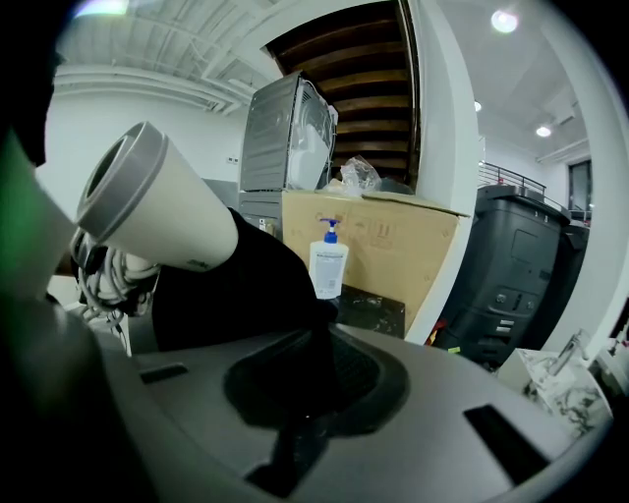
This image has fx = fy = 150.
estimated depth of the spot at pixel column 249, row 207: 100 centimetres
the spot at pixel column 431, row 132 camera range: 79 centimetres
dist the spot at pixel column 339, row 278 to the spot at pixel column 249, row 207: 93 centimetres
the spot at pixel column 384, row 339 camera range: 8 centimetres
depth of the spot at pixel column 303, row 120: 76 centimetres
